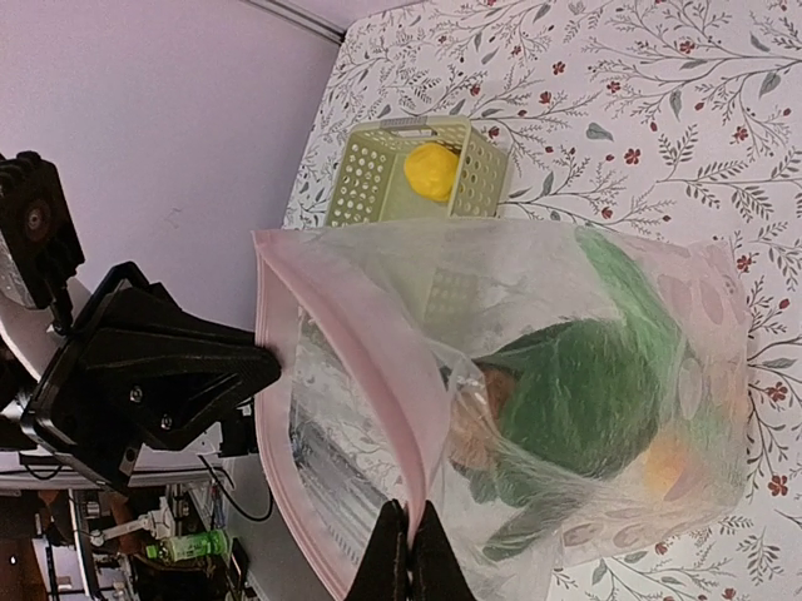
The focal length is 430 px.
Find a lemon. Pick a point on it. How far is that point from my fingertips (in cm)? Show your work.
Where the fingertips would meet: at (409, 516), depth ≈ 9.3 cm
Lemon: at (430, 168), depth ≈ 45.2 cm
Forward = object depth - fingertip depth = 45.2 - 9.3 = 35.9 cm
Right of the fingertips ≈ 2.8 cm
Down from the fingertips ≈ -19.4 cm
Total distance = √(forward² + right² + down²) = √(35.9² + 2.8² + (-19.4)²) = 40.9 cm
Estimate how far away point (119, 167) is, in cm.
60.8
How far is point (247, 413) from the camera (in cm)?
72.1
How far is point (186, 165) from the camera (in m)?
0.691
